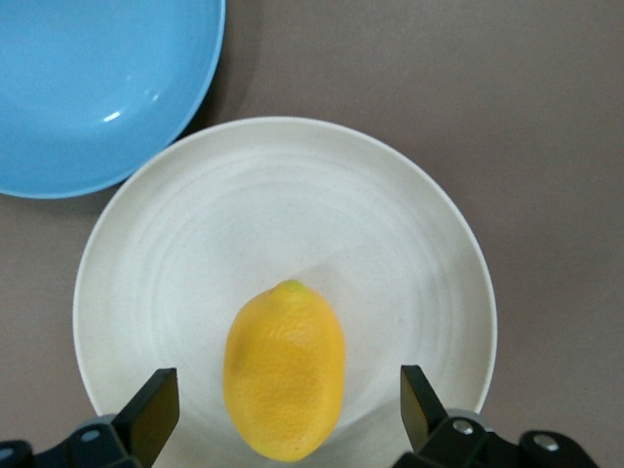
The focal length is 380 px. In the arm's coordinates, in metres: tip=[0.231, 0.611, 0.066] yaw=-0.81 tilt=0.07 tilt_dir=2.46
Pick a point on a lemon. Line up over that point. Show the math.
Lemon: pixel (285, 346)
Where the gripper would land: (293, 359)
Gap right in the image ~ -0.004 m
Gap up in the image ~ 0.006 m
Image right, in the arm's axes = (cos(yaw), sin(yaw)) = (cos(-0.81), sin(-0.81)) = (0.689, -0.724)
Image up, in the arm's axes = (-sin(yaw), cos(yaw)) = (0.724, 0.689)
Move = gap right * image right + gap up * image up = -0.004 * (0.689, -0.724) + 0.006 * (0.724, 0.689) = (0.002, 0.007) m
New position = tip + move = (0.231, 0.611) + (0.002, 0.007) = (0.233, 0.618) m
Length of the move = sqrt(0.002**2 + 0.007**2) = 0.007 m
Lined up already (within 0.02 m)? 0.007 < 0.02, so yes
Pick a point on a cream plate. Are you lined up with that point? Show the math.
Cream plate: pixel (254, 204)
Where the gripper would land: (293, 359)
Gap right in the image ~ -0.023 m
Gap up in the image ~ 0.072 m
Image right, in the arm's axes = (cos(yaw), sin(yaw)) = (cos(-0.81), sin(-0.81)) = (0.689, -0.724)
Image up, in the arm's axes = (-sin(yaw), cos(yaw)) = (0.724, 0.689)
Move = gap right * image right + gap up * image up = -0.023 * (0.689, -0.724) + 0.072 * (0.724, 0.689) = (0.036, 0.066) m
New position = tip + move = (0.231, 0.611) + (0.036, 0.066) = (0.267, 0.677) m
Length of the move = sqrt(0.036**2 + 0.066**2) = 0.075 m
Lined up (within 0.02 m)? 0.075 >= 0.02, so no
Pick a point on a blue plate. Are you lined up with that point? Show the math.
Blue plate: pixel (104, 78)
Where the gripper would land: (293, 359)
Gap right in the image ~ -0.105 m
Gap up in the image ~ 0.142 m
Image right, in the arm's axes = (cos(yaw), sin(yaw)) = (cos(-0.81), sin(-0.81)) = (0.689, -0.724)
Image up, in the arm's axes = (-sin(yaw), cos(yaw)) = (0.724, 0.689)
Move = gap right * image right + gap up * image up = -0.105 * (0.689, -0.724) + 0.142 * (0.724, 0.689) = (0.030, 0.174) m
New position = tip + move = (0.231, 0.611) + (0.030, 0.174) = (0.261, 0.785) m
Length of the move = sqrt(0.030**2 + 0.174**2) = 0.177 m
Lined up (within 0.02 m)? 0.177 >= 0.02, so no
